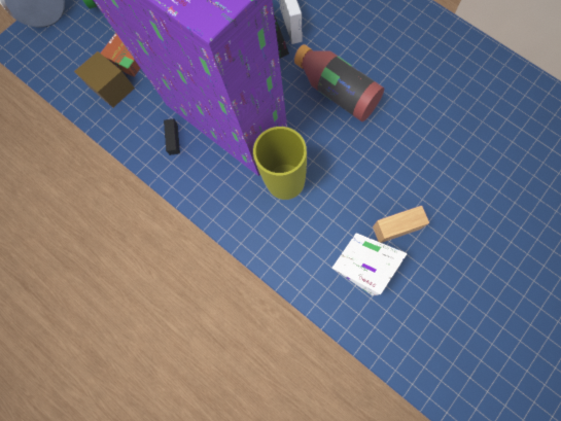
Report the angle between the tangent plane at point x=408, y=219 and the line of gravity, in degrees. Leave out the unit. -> 90
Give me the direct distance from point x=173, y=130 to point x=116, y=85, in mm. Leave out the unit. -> 111
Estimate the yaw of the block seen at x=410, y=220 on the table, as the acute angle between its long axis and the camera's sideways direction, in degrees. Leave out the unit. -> 18
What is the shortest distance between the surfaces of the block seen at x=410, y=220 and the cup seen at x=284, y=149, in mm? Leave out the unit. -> 115
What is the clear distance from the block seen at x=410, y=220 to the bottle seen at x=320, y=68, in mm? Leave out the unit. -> 155
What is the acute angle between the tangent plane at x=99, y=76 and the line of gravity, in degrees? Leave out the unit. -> 90
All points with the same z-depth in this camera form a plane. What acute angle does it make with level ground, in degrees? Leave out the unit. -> 18
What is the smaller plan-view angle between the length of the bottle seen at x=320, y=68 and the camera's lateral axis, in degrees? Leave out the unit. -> 40
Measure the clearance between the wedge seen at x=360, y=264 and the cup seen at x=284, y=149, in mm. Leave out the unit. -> 102
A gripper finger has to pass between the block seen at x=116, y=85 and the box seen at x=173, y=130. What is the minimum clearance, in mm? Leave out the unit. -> 86
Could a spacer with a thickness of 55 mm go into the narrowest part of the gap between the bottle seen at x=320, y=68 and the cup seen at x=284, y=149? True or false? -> true
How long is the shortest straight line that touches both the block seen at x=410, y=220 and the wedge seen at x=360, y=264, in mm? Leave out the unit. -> 6
